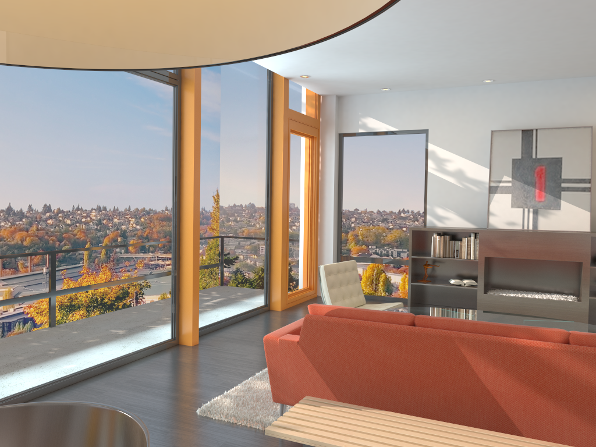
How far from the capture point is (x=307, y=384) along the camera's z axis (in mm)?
3161

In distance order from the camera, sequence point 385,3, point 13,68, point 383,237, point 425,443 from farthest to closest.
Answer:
point 383,237
point 13,68
point 425,443
point 385,3

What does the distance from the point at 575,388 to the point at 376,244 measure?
550 centimetres

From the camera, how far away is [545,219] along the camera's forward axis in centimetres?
657

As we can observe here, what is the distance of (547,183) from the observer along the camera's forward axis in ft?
21.7

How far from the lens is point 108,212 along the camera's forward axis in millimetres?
4430

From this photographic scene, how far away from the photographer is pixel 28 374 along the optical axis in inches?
149

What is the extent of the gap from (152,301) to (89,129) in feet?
5.66

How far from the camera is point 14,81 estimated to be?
3615 mm

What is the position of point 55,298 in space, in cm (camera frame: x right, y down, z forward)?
(-187, 61, 397)

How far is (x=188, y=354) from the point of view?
195 inches

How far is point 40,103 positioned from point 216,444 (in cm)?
271

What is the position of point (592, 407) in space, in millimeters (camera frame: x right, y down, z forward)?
(1413, 903, 2478)

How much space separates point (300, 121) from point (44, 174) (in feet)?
13.7

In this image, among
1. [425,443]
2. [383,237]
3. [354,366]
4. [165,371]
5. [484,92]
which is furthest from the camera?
[383,237]

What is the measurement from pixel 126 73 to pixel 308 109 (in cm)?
375

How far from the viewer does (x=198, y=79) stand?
521 cm

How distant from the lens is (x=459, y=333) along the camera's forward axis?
8.85 feet

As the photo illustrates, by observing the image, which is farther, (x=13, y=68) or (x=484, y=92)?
(x=484, y=92)

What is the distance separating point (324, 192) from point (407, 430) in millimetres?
5727

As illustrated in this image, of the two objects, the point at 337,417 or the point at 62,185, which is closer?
the point at 337,417

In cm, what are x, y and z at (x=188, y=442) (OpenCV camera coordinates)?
(-67, 136, 315)

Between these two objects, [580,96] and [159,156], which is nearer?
[159,156]
